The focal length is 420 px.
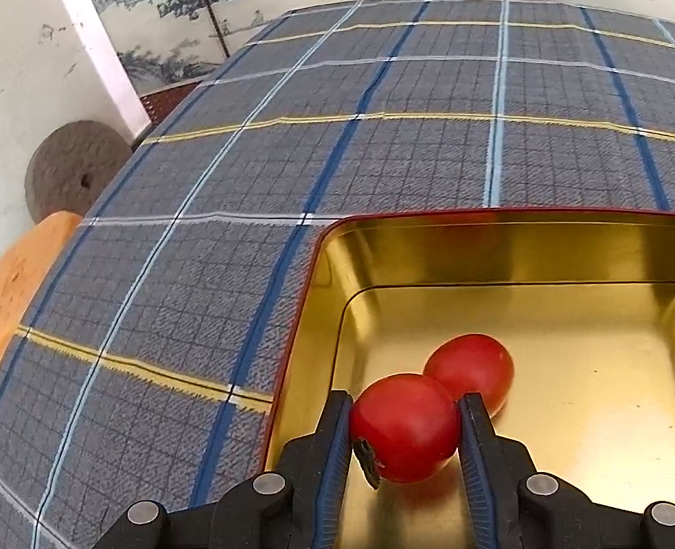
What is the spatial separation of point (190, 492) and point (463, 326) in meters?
0.142

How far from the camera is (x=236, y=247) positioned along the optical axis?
24.6 cm

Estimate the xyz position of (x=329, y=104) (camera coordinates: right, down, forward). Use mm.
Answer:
(-9, -138, 327)

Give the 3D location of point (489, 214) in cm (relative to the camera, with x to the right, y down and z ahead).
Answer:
(5.6, -2.3, 14.8)

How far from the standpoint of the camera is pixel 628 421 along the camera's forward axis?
5.03 inches

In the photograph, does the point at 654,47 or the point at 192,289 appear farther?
the point at 654,47

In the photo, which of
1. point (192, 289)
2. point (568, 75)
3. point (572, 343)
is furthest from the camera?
point (568, 75)

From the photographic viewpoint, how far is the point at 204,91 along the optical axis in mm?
428

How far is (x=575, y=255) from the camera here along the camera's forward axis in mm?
154

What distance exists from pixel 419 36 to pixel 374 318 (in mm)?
345

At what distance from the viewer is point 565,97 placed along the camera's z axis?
0.268 meters

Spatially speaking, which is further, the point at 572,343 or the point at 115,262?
the point at 115,262

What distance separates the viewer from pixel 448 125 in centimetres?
27.0

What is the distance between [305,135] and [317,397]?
21.4 centimetres

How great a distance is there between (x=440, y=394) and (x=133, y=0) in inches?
61.47

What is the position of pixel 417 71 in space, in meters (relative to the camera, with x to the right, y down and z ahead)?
(0.065, -0.178, 0.334)

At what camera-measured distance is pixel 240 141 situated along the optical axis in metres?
0.327

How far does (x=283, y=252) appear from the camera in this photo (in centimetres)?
23.3

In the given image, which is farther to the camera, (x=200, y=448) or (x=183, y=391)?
(x=183, y=391)

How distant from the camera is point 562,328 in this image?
0.160 meters

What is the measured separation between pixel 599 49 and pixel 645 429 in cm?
37.0

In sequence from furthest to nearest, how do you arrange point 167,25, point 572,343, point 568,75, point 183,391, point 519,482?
point 167,25 → point 568,75 → point 183,391 → point 572,343 → point 519,482

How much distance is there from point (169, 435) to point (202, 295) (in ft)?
0.263
